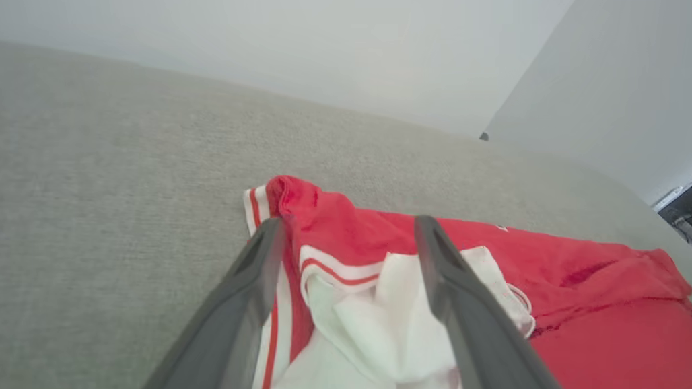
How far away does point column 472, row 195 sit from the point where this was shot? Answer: about 13in
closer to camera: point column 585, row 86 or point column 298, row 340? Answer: point column 298, row 340
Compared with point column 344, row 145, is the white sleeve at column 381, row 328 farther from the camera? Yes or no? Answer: no
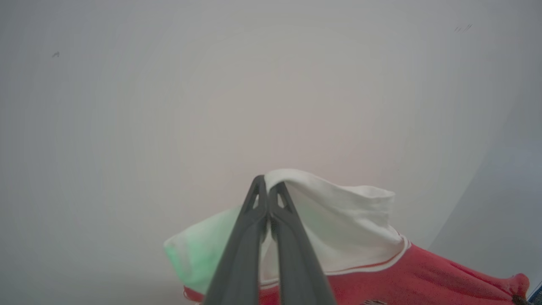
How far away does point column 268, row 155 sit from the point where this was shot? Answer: about 13in
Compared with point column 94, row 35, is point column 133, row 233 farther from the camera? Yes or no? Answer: yes
